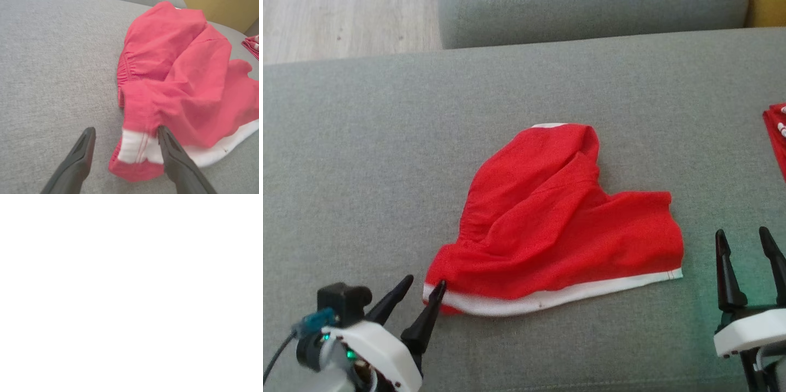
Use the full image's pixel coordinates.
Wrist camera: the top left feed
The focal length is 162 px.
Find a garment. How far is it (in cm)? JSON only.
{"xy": [188, 77], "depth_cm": 16.8}
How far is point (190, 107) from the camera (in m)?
0.146
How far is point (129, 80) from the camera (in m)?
0.173
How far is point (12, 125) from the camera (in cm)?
12.7
